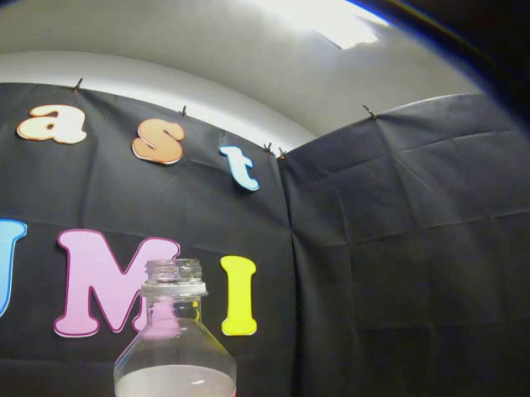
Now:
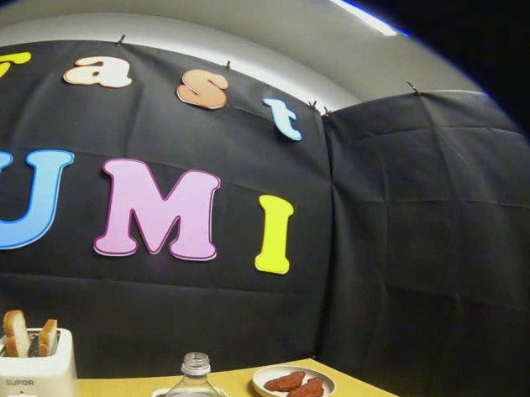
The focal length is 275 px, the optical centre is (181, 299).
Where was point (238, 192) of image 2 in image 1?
[199, 256]
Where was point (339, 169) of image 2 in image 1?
[298, 216]
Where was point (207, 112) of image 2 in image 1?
[163, 168]
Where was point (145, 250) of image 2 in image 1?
[108, 329]
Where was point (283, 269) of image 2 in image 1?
[251, 329]
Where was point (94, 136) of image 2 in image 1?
[48, 202]
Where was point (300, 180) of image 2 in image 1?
[260, 233]
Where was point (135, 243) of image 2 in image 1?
[97, 323]
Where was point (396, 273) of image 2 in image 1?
[366, 314]
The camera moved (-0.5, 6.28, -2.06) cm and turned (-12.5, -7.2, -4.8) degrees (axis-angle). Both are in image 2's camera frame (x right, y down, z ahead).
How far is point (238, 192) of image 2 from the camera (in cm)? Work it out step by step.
In image 1: (199, 256)
Lens distortion: too large to triangulate
Depth ≈ 78.3 cm
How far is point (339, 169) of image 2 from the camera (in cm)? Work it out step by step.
In image 1: (298, 216)
Lens distortion: too large to triangulate
Depth ≈ 97.2 cm
